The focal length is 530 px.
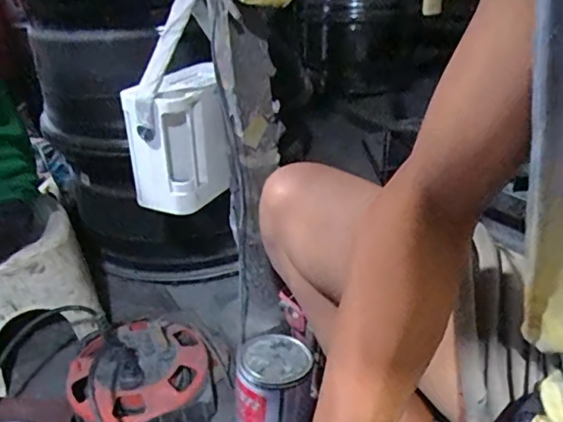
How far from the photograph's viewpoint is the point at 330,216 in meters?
0.522

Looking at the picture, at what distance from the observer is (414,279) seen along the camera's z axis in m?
0.356

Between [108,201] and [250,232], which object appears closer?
[250,232]

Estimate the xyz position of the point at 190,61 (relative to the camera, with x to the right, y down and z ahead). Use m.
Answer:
(-0.130, -0.213, 0.768)

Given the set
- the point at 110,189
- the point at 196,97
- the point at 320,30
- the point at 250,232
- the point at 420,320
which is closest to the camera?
the point at 420,320

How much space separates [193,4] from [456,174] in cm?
47.5

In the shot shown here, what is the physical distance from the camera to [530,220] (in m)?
0.317

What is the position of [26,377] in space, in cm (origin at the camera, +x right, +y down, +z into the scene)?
(-41.4, 27.0, 83.4)

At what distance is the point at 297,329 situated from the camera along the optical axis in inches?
31.05

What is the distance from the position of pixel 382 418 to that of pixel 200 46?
0.596m

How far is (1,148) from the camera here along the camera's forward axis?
69.3 centimetres

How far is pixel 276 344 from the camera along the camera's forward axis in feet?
2.451

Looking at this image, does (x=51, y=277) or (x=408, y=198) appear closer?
(x=408, y=198)

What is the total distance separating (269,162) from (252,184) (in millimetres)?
38

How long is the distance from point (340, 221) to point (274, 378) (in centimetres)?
27.8

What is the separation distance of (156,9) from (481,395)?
705mm

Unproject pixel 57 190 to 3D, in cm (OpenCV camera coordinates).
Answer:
(-49.5, -4.6, 116.1)

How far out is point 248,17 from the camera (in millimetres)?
664

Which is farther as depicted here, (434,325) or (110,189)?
(110,189)

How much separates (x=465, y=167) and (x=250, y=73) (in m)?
0.415

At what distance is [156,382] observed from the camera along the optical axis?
0.736 metres

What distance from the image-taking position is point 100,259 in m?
1.008

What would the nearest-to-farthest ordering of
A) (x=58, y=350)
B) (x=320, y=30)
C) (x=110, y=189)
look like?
(x=58, y=350) → (x=110, y=189) → (x=320, y=30)
